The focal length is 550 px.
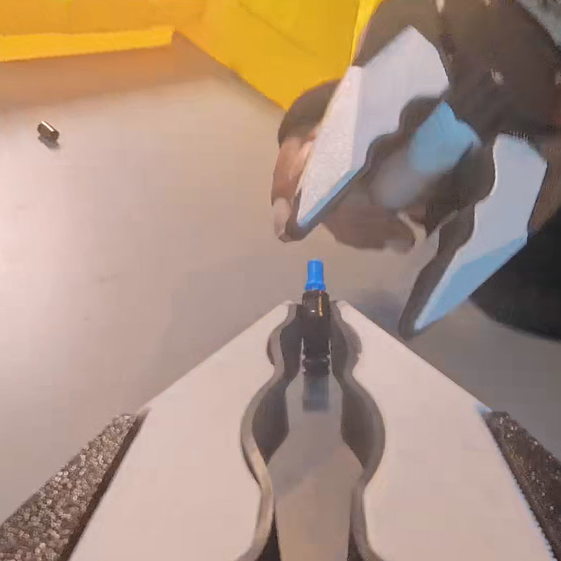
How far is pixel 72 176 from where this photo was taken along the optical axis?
1.023ft

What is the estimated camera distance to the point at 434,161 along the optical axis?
0.235m

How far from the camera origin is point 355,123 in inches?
6.88

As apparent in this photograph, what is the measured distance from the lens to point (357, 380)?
0.335ft
